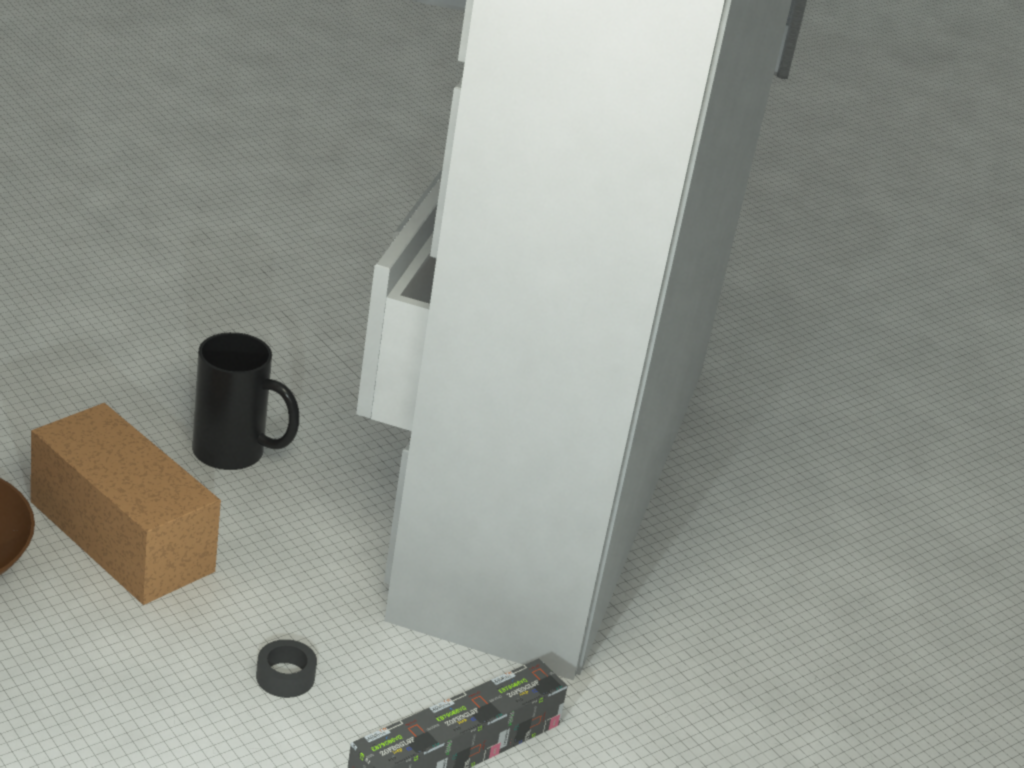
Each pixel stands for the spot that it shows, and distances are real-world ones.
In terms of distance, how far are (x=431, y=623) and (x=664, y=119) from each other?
50.7 cm

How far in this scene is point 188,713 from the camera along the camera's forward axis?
4.922ft

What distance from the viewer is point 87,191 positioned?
83.75 inches

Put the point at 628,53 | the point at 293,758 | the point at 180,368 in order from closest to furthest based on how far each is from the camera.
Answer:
the point at 628,53, the point at 293,758, the point at 180,368

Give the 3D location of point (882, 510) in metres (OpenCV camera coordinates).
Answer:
(0.354, 0.121, 1.853)

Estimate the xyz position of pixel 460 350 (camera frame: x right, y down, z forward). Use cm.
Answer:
(-3.9, -2.5, 145.8)

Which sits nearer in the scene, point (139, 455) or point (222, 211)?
point (139, 455)

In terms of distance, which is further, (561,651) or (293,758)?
(561,651)

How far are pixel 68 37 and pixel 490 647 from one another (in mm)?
1184

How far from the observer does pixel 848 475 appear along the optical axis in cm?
189.3

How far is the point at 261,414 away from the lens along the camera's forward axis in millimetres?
1743

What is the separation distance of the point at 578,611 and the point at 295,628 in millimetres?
236

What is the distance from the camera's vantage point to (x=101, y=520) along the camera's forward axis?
159.7 cm

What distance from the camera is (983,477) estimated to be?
1924 millimetres

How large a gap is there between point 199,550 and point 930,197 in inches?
46.48

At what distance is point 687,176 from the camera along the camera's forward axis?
4.396ft

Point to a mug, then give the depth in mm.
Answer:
[236,402], 1716 mm

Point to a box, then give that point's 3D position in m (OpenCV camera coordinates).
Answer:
(124, 502), at (-0.314, 0.096, 1.574)

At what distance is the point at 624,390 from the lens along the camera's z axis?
1.435 meters
